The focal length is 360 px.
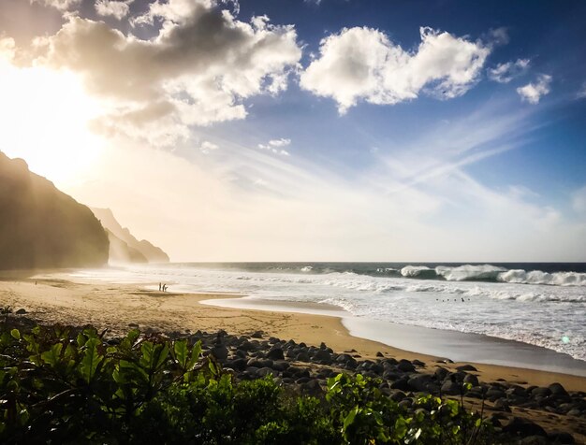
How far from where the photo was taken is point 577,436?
5617 millimetres

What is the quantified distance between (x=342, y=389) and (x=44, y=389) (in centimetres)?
139

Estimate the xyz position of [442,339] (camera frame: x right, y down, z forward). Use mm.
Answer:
(5631, 4431, 13422)

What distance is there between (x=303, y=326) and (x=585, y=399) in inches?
402

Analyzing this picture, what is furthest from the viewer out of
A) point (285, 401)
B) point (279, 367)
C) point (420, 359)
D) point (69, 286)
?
point (69, 286)

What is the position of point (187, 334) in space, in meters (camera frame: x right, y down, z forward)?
(-3.64, 3.87, 12.30)

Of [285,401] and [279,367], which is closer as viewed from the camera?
[285,401]

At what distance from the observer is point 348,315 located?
63.1 ft

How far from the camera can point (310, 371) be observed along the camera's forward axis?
27.8 feet

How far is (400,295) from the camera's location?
2761 centimetres

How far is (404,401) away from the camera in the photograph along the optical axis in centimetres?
637

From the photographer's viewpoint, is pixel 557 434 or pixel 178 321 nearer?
pixel 557 434

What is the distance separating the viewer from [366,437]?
1502 mm

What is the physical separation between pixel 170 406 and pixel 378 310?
20266mm

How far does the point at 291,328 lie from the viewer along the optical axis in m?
15.4

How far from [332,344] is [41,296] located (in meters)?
17.2

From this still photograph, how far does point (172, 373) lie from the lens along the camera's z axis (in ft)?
6.60

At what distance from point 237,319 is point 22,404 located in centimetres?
1623

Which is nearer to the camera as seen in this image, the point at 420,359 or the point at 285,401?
the point at 285,401

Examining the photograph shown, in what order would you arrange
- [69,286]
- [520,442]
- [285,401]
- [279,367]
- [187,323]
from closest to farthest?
[285,401] < [520,442] < [279,367] < [187,323] < [69,286]

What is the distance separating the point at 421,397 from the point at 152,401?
1.28 m

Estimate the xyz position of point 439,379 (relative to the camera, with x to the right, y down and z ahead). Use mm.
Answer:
(3277, 3507, 7961)

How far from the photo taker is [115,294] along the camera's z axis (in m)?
26.2
